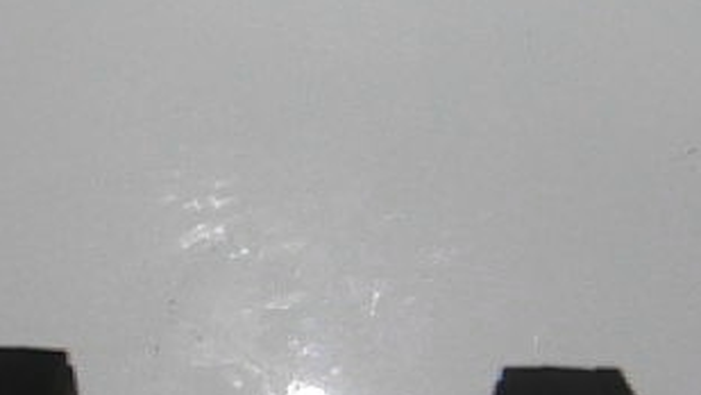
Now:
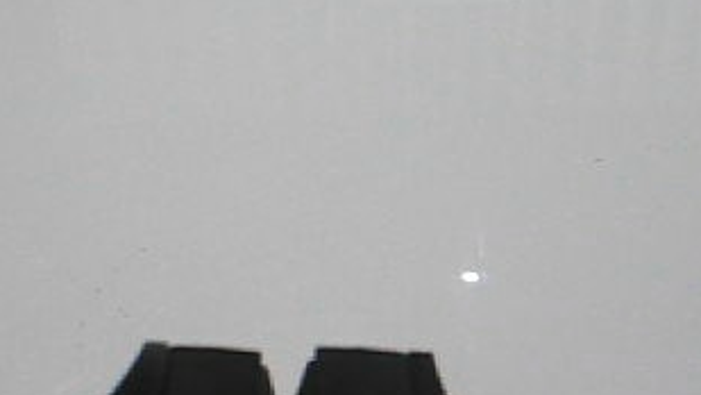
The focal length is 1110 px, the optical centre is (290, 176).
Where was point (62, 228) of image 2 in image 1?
[134, 206]
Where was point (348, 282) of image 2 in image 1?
[421, 311]
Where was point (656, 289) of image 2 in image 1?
out of view
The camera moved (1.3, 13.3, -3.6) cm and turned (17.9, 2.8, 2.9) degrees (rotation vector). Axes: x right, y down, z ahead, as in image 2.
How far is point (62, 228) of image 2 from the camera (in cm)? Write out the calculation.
Match in image 1: (134, 206)
Lens distortion: small
Corrected for the turn = (134, 206) rotated by (-17.9, -2.8, -2.9) degrees = (78, 580)
Parallax in y = 580 - 228 = 352 px
Pixels from centre = 580 - 176 = 404 px
Depth = (focal length * move down - pixels from centre * move ahead) / parallax = (1110 * 13.3 - 404 * (-3.6)) / 352 = (14763 - (-1454.4)) / 352 = 16217.4 / 352 = 46.1 cm
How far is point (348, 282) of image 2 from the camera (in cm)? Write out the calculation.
Match in image 1: (421, 311)
Lens distortion: small
Corrected for the turn = (421, 311) rotated by (-17.9, -2.8, -2.9) degrees = (392, 682)
Parallax in y = 682 - 282 = 400 px
Pixels from centre = 682 - 176 = 506 px
Depth = (focal length * move down - pixels from centre * move ahead) / parallax = (1110 * 13.3 - 506 * (-3.6)) / 400 = (14763 - (-1821.6)) / 400 = 16584.6 / 400 = 41.5 cm
